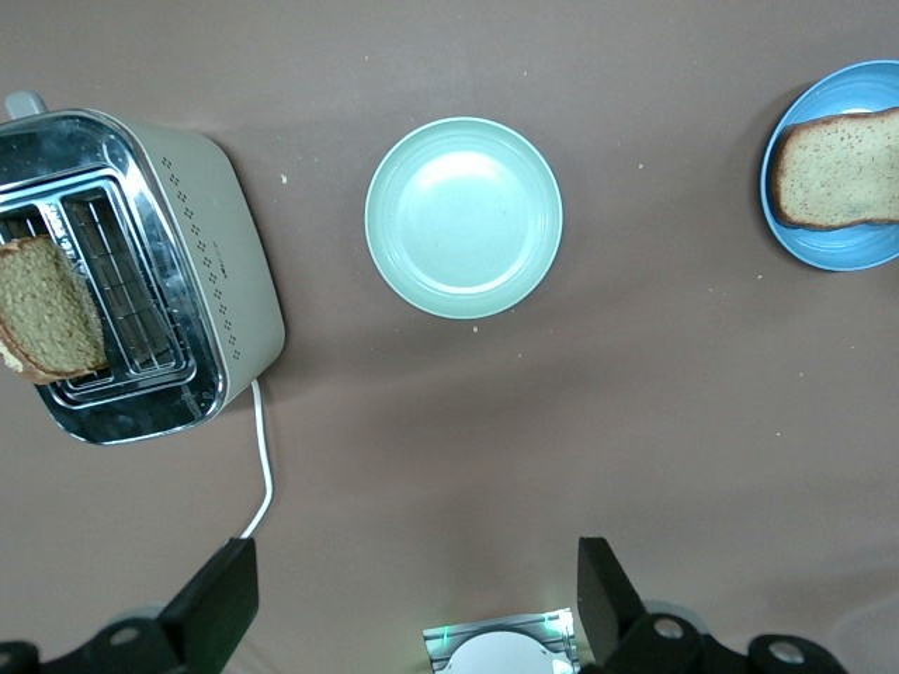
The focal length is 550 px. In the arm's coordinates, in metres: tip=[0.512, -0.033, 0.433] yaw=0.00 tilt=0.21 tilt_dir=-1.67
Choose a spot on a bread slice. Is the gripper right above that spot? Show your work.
Bread slice: at (51, 329)
Spot straight below the gripper: (451, 280)
Gap right in the picture ≈ -0.291 m
Gap up in the picture ≈ 0.007 m (as if seen from straight overhead; perspective puts the point's pixel below the landing spot)
Picture right, in the arm's axes = (cos(yaw), sin(yaw)) = (cos(0.00), sin(0.00)) = (1.000, 0.000)
Picture up, in the arm's axes = (-sin(yaw), cos(yaw)) = (0.000, 1.000)
Move = gap right × picture right + gap up × picture up = -0.291 × (1.000, 0.000) + 0.007 × (0.000, 1.000) = (-0.291, 0.007) m
New position = tip + move = (0.512, -0.033) + (-0.291, 0.007) = (0.221, -0.026) m
Distance to move = √((-0.291)² + 0.007²) = 0.291 m
Lined up (within 0.02 m)? 0.291 ≥ 0.02, so no
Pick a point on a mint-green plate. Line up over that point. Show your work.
Mint-green plate: at (464, 204)
Spot straight below the gripper: (451, 280)
Gap right in the picture ≈ 0.014 m
Gap up in the picture ≈ 0.079 m
Picture right, in the arm's axes = (cos(yaw), sin(yaw)) = (cos(0.00), sin(0.00)) = (1.000, 0.000)
Picture up, in the arm's axes = (-sin(yaw), cos(yaw)) = (0.000, 1.000)
Move = gap right × picture right + gap up × picture up = 0.014 × (1.000, 0.000) + 0.079 × (0.000, 1.000) = (0.014, 0.079) m
New position = tip + move = (0.512, -0.033) + (0.014, 0.079) = (0.526, 0.046) m
Distance to move = √(0.014² + 0.079²) = 0.080 m
Lined up to begin with (within 0.02 m)? 0.080 ≥ 0.02, so no
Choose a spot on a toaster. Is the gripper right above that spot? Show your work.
Toaster: at (142, 202)
Spot straight below the gripper: (451, 280)
Gap right in the picture ≈ -0.217 m
Gap up in the picture ≈ 0.095 m
Picture right, in the arm's axes = (cos(yaw), sin(yaw)) = (cos(0.00), sin(0.00)) = (1.000, 0.000)
Picture up, in the arm's axes = (-sin(yaw), cos(yaw)) = (0.000, 1.000)
Move = gap right × picture right + gap up × picture up = -0.217 × (1.000, 0.000) + 0.095 × (0.000, 1.000) = (-0.217, 0.095) m
New position = tip + move = (0.512, -0.033) + (-0.217, 0.095) = (0.295, 0.062) m
Distance to move = √((-0.217)² + 0.095²) = 0.237 m
Lined up (within 0.02 m)? 0.237 ≥ 0.02, so no
